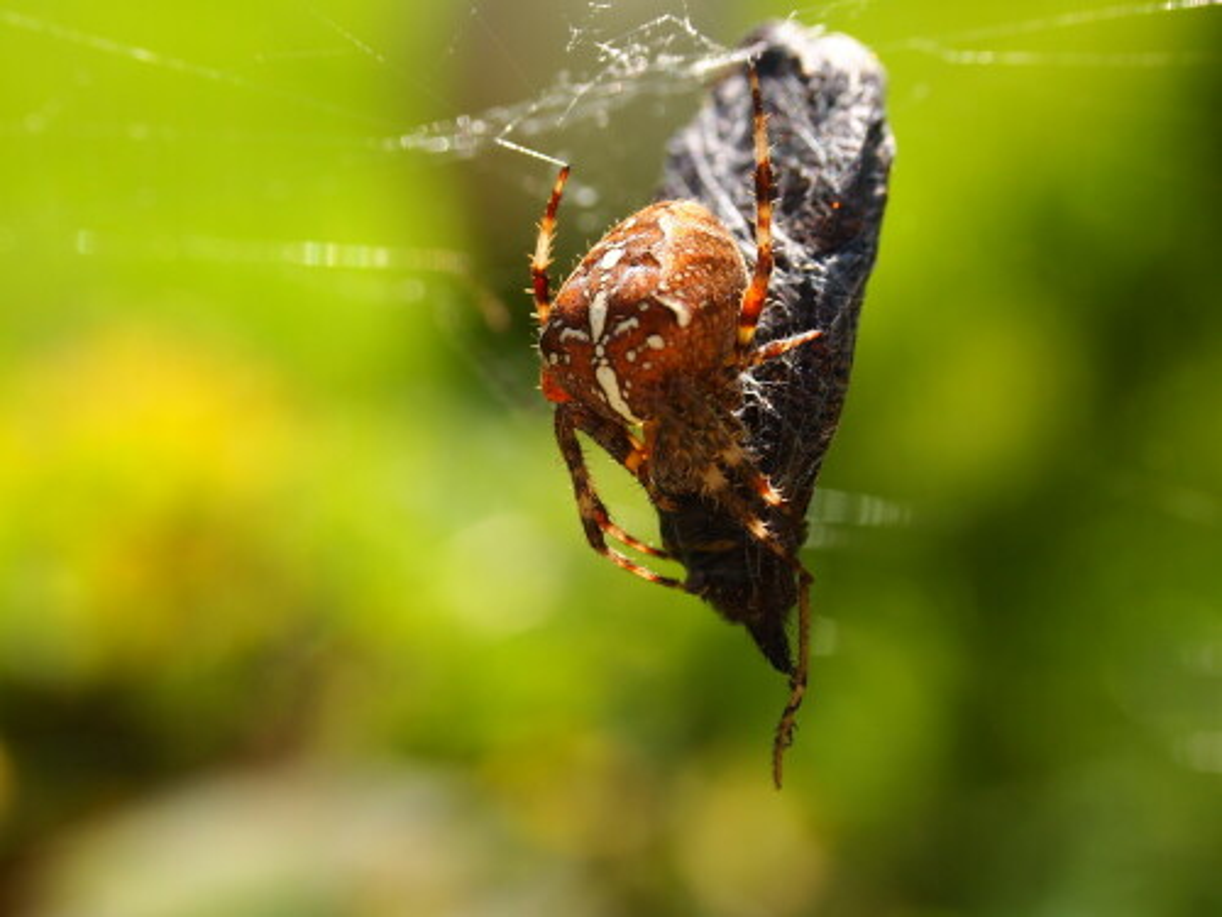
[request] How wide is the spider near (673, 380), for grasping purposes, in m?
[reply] approx. 0.014 m
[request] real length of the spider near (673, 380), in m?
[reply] approx. 0.029 m
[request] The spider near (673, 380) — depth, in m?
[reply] approx. 0.096 m
